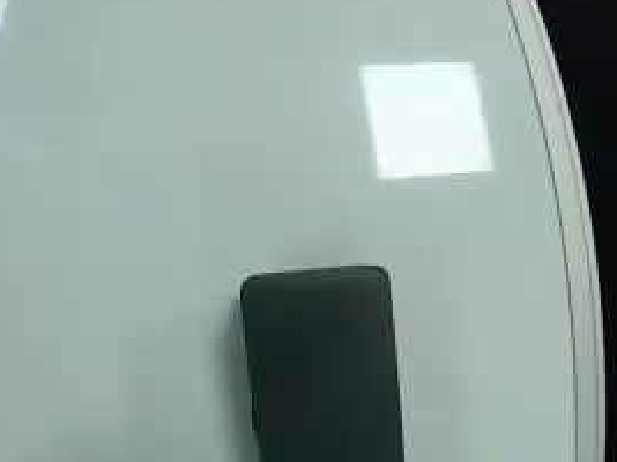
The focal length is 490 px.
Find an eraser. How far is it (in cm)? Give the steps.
Position in the image: (326, 419)
Edge pixels: (255, 433), (399, 418)
Span in pixels = √((399 - 255)² + (433 - 418)²) = 145 px
True span ≈ 4.6 cm
Depth = focal length · true span / span in pixels = 490 · 4.6 / 145 = 15.5 cm
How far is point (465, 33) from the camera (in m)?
0.193
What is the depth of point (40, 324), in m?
0.188
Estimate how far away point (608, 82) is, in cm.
19.6
